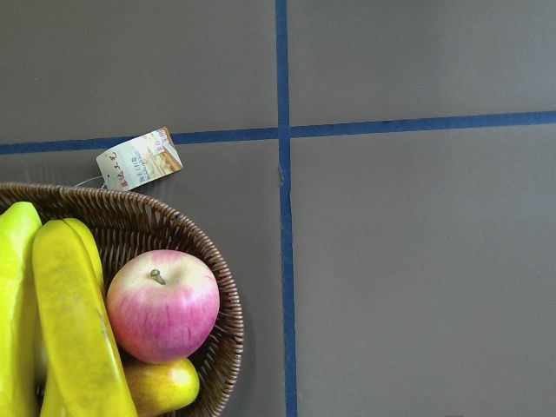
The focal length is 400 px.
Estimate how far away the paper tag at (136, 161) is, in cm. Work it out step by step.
Physical span ≈ 7.0 cm
Edges: (103, 175), (174, 147)
Span in the image = √((174 - 103)² + (175 - 147)²) = 76 px
Distance from the camera = focal length × physical span / span in the image = 400 × 7.0 / 76 = 36.8 cm
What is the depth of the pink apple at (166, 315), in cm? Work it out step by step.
Physical span ≈ 8.3 cm
Edges: (148, 251), (179, 358)
Span in the image = √((179 - 148)² + (358 - 251)²) = 111 px
Distance from the camera = focal length × physical span / span in the image = 400 × 8.3 / 111 = 29.9 cm
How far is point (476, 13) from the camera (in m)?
0.335
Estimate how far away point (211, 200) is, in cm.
36.4
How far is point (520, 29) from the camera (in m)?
0.330
